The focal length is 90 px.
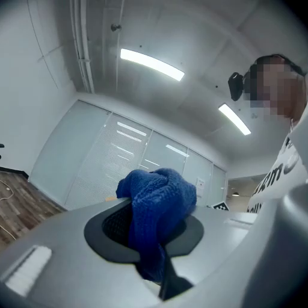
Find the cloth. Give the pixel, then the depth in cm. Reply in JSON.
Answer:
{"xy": [159, 207], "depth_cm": 6.6}

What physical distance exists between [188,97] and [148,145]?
1.834 meters

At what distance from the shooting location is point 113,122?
6.209ft

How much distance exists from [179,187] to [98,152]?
193.5 cm

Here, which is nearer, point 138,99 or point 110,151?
point 110,151

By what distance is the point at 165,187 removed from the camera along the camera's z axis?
75 millimetres

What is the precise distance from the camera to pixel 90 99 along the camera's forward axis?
179.4 cm

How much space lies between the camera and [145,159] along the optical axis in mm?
1963

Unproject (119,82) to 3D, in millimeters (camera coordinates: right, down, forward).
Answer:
(-959, -2122, 2119)

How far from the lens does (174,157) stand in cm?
224.2

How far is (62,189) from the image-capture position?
1.176 metres

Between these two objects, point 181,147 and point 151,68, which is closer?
point 151,68

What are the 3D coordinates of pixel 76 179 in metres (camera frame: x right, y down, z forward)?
(-1.479, 0.516, 1.350)

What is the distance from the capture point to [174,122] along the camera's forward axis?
8.303ft

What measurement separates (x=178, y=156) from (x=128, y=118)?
1.554 meters

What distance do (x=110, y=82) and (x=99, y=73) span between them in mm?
449

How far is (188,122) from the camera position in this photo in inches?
108.20

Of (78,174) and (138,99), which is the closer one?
(78,174)
